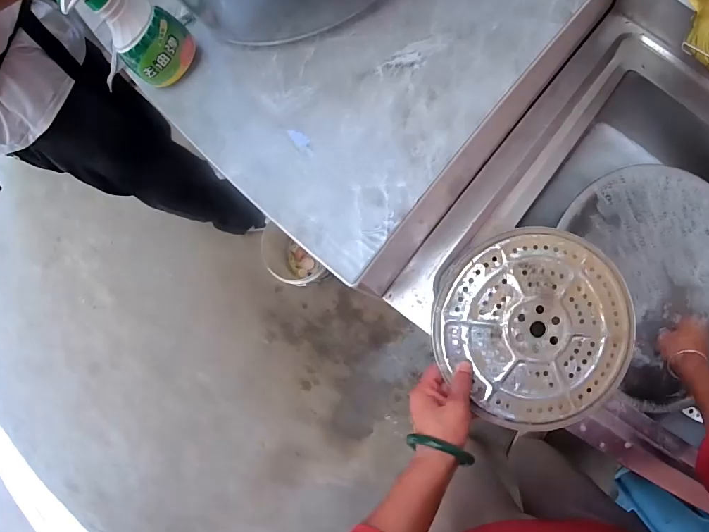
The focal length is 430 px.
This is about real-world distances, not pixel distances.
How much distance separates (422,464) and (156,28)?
51.3cm

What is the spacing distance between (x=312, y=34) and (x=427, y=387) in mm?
400

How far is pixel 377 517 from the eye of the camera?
373 mm

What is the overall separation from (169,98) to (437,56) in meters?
0.318

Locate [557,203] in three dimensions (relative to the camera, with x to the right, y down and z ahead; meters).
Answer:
(0.333, -0.103, 0.653)

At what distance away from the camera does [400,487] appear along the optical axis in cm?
37.8

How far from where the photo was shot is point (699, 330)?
0.463m

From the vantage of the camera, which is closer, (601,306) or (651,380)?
(601,306)

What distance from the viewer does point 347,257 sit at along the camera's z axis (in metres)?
0.374

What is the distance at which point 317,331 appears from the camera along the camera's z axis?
53.13 inches

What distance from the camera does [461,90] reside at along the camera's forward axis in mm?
376

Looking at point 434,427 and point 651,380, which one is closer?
point 434,427

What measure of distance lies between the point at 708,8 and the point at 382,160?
18.70 inches

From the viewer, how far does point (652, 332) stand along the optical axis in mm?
501

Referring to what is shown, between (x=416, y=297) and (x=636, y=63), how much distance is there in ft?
1.529

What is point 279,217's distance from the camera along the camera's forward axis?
0.398 m

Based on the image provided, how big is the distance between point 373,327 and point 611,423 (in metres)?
0.914

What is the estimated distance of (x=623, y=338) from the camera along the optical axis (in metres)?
0.424

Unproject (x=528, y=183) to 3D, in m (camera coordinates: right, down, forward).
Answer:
(0.211, -0.100, 0.492)

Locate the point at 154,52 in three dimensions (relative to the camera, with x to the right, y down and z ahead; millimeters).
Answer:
(-230, -212, 388)
